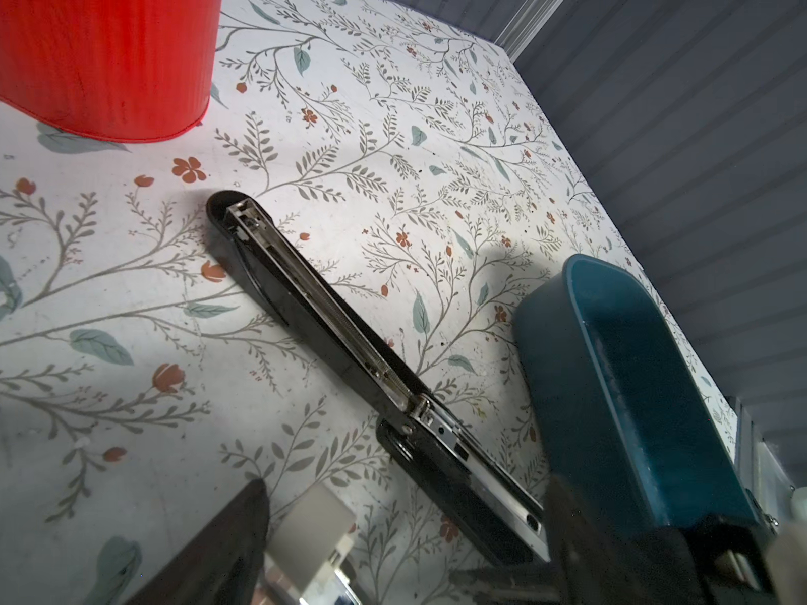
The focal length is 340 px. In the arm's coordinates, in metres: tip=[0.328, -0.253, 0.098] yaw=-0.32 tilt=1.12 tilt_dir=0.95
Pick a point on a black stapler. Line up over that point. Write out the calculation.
Black stapler: at (340, 324)
Where the gripper would land: (305, 514)
Offset right in the image ≈ -0.003 m
Offset up in the image ≈ 0.077 m
Image right, in the arm's axes = (cos(yaw), sin(yaw)) = (cos(-0.32), sin(-0.32)) = (0.949, -0.315)
Image up, in the arm's axes = (-sin(yaw), cos(yaw)) = (0.315, 0.949)
Move = offset right × image right + offset up × image up = -0.003 × (0.949, -0.315) + 0.077 × (0.315, 0.949) = (0.021, 0.074) m
Goal = tip + move = (0.328, -0.253) + (0.021, 0.074) = (0.349, -0.179) m
Distance to move = √(0.021² + 0.074²) = 0.077 m
Lined up before moving (within 0.02 m)? 0.077 ≥ 0.02, so no
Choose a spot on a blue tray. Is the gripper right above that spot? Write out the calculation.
Blue tray: at (576, 336)
Where the gripper would land: (305, 514)
Offset right in the image ≈ 0.154 m
Offset up in the image ≈ 0.100 m
Image right, in the arm's axes = (cos(yaw), sin(yaw)) = (cos(-0.32), sin(-0.32)) = (0.949, -0.315)
Image up, in the arm's axes = (-sin(yaw), cos(yaw)) = (0.315, 0.949)
Move = offset right × image right + offset up × image up = 0.154 × (0.949, -0.315) + 0.100 × (0.315, 0.949) = (0.178, 0.046) m
Goal = tip + move = (0.328, -0.253) + (0.178, 0.046) = (0.506, -0.207) m
Distance to move = √(0.178² + 0.046²) = 0.184 m
Lined up (within 0.02 m)? 0.184 ≥ 0.02, so no
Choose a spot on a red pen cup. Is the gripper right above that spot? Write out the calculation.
Red pen cup: at (78, 63)
Where the gripper would land: (305, 514)
Offset right in the image ≈ -0.134 m
Offset up in the image ≈ 0.147 m
Image right, in the arm's axes = (cos(yaw), sin(yaw)) = (cos(-0.32), sin(-0.32)) = (0.949, -0.315)
Image up, in the arm's axes = (-sin(yaw), cos(yaw)) = (0.315, 0.949)
Move = offset right × image right + offset up × image up = -0.134 × (0.949, -0.315) + 0.147 × (0.315, 0.949) = (-0.081, 0.182) m
Goal = tip + move = (0.328, -0.253) + (-0.081, 0.182) = (0.247, -0.071) m
Distance to move = √((-0.081)² + 0.182²) = 0.199 m
Lined up (within 0.02 m)? 0.199 ≥ 0.02, so no
